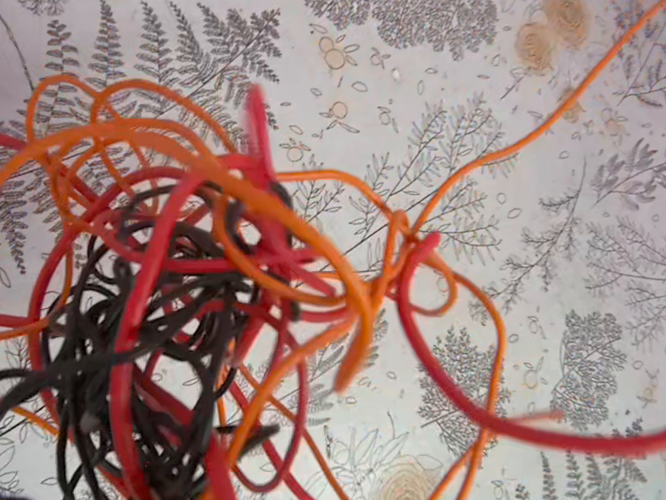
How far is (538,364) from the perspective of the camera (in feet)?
1.09

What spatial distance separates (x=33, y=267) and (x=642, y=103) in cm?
38.7

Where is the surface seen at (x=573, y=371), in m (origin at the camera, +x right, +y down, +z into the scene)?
(0.129, 0.062, 0.346)

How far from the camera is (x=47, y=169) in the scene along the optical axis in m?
0.20

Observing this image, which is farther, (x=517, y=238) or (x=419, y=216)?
(x=517, y=238)

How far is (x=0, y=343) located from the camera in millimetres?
189

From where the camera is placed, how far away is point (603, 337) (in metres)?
0.36

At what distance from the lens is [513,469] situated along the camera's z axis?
12.40 inches

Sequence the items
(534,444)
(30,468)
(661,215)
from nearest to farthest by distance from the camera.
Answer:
(30,468)
(534,444)
(661,215)

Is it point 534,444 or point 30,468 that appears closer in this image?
point 30,468

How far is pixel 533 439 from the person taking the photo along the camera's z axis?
30.8cm

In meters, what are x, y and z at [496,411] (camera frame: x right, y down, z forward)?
(0.080, 0.077, 0.313)

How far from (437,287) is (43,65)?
207 mm

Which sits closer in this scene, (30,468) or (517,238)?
(30,468)

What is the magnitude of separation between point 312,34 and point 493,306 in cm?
16.1

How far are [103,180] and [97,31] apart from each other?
0.06 m

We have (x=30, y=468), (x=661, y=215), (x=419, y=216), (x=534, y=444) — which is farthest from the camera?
(x=661, y=215)

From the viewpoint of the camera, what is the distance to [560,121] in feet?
1.19

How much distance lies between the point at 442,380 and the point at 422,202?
0.270 feet

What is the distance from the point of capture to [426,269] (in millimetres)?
297

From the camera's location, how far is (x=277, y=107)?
0.26 m

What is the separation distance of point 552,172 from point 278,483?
0.23 m

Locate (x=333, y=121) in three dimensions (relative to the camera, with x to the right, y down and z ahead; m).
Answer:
(-0.002, -0.058, 0.275)
